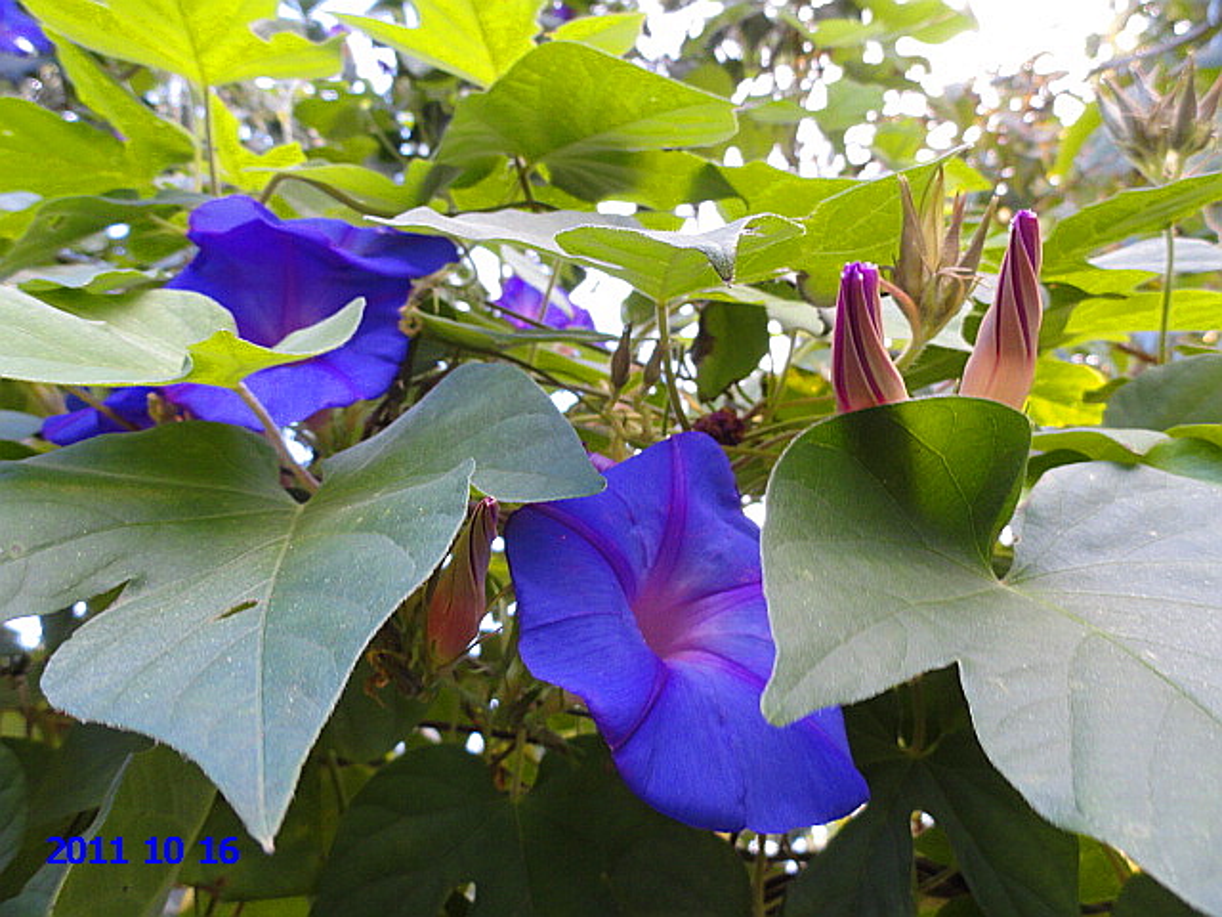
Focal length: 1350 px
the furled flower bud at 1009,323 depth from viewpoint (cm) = 28
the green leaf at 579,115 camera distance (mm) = 378
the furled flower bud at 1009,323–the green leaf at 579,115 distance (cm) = 15
